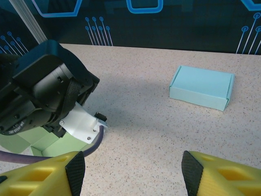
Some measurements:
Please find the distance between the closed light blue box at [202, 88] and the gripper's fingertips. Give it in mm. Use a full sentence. Right now, the closed light blue box at [202, 88] is 391 millimeters from the gripper tips.
